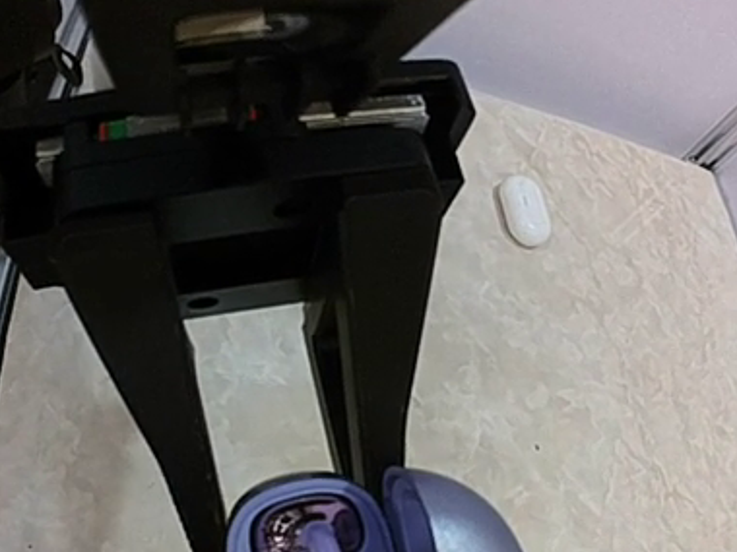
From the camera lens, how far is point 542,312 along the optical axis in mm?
516

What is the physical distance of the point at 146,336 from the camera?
0.11 m

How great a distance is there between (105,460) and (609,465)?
14.08 inches

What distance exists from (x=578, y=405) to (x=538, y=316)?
0.255 ft

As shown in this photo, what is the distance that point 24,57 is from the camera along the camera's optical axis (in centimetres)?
33.2

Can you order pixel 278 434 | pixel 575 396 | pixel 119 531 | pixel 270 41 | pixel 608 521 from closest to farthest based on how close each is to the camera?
pixel 270 41
pixel 119 531
pixel 278 434
pixel 608 521
pixel 575 396

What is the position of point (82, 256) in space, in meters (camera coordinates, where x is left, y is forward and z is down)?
(0.048, 0.104, -0.004)

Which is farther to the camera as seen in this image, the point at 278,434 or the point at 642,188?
the point at 642,188

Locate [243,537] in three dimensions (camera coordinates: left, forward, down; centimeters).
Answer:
(1.9, 9.6, 4.1)

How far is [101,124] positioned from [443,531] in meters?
0.09

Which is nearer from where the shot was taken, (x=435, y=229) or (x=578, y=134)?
(x=435, y=229)

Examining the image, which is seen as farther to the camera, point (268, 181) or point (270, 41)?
point (268, 181)

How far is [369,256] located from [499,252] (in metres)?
0.43

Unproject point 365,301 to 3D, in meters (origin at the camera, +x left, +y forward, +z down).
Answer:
(0.001, 0.117, 0.004)

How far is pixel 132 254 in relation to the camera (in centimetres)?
10.6

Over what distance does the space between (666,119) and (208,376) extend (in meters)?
0.63

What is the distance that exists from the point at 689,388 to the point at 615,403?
99mm

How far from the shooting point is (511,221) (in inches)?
21.24

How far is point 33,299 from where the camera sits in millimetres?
375

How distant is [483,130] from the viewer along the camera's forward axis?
0.61 m

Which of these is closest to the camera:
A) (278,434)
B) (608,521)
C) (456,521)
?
(456,521)

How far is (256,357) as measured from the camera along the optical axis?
41.1cm

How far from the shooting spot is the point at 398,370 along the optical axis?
0.12 metres
